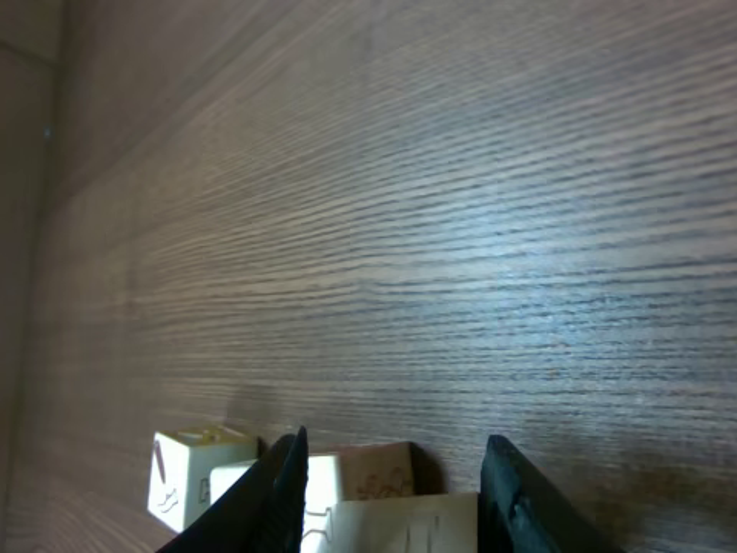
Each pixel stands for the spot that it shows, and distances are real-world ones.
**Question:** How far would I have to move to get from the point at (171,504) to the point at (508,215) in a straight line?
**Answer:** 6.2 inches.

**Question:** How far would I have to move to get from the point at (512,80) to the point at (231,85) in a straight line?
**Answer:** 6.4 inches.

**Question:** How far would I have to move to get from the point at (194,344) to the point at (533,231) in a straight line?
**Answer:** 7.1 inches.

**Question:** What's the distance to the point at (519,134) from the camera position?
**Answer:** 5.2 inches.

